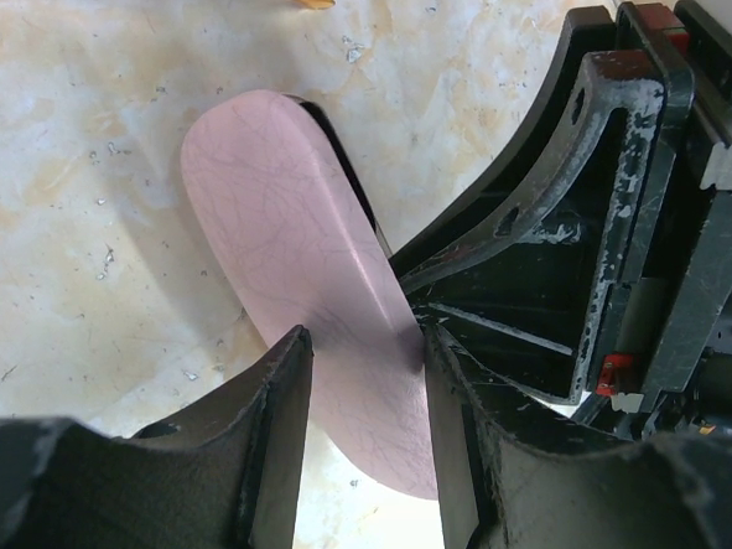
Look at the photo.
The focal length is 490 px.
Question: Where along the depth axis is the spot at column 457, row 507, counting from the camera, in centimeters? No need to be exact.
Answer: 10 centimeters

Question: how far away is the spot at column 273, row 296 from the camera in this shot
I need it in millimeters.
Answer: 151 millimeters

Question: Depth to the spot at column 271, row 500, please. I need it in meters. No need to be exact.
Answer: 0.09 meters

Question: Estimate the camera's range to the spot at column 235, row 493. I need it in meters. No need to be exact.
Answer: 0.07 meters

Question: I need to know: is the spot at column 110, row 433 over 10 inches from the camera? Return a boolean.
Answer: false

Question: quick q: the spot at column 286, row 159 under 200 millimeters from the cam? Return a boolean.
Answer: true

